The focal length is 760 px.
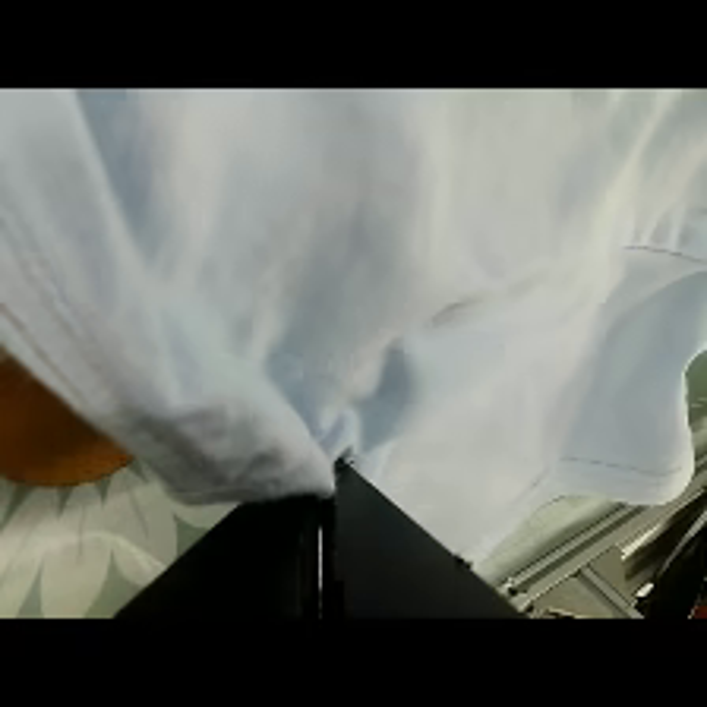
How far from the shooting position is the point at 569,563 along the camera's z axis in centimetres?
41.4

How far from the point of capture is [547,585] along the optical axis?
40.6cm
